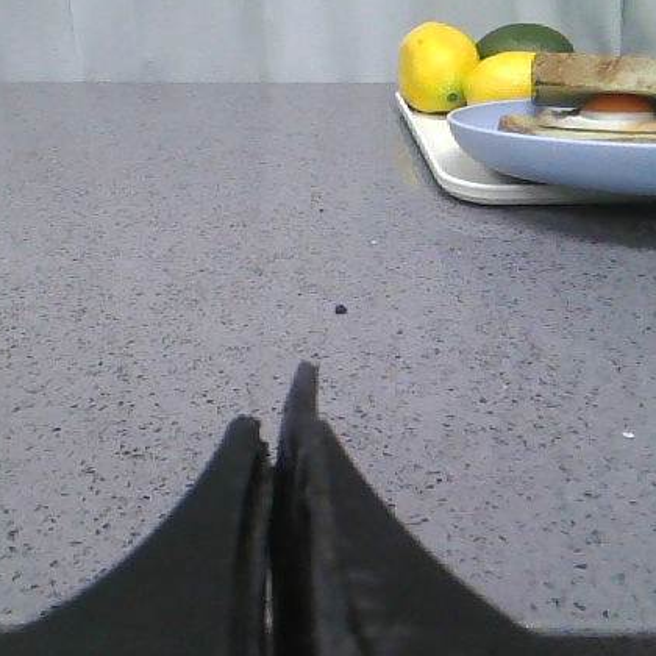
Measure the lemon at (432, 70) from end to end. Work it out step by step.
Physical size ≈ 6.9 cm
Opposite edges: (421, 109), (447, 26)
Size in the image = √((447 − 421)² + (109 − 26)²) = 87 px
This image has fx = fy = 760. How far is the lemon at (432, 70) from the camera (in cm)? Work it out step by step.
Distance from the camera = focal length × physical size ÷ size in the image = 760 × 6.9 ÷ 87 = 60.3 cm
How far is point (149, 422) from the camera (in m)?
0.27
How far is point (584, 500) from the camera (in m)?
0.24
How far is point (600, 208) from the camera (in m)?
0.45
